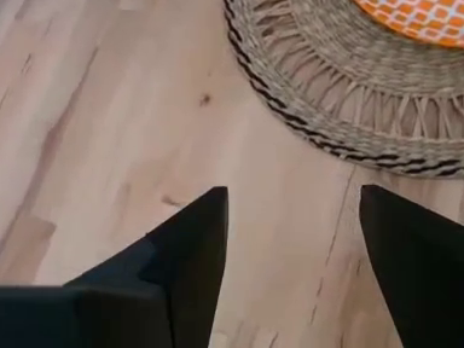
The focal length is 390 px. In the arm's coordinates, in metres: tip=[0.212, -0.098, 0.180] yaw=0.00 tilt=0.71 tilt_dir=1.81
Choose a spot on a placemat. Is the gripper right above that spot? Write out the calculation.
Placemat: pixel (377, 120)
Spot straight below the gripper: (325, 245)
Error right in the image ≈ 0.046 m
Error up in the image ≈ 0.094 m
Image right, in the arm's axes = (cos(yaw), sin(yaw)) = (cos(0.00), sin(0.00)) = (1.000, 0.000)
Image up, in the arm's axes = (-sin(yaw), cos(yaw)) = (0.000, 1.000)
Move = error right × image right + error up × image up = 0.046 × (1.000, 0.000) + 0.094 × (0.000, 1.000) = (0.046, 0.094) m
New position = tip + move = (0.212, -0.098) + (0.046, 0.094) = (0.258, -0.004) m
Length of the move = √(0.046² + 0.094²) = 0.105 m
Lined up (within 0.02 m)? 0.105 ≥ 0.02, so no
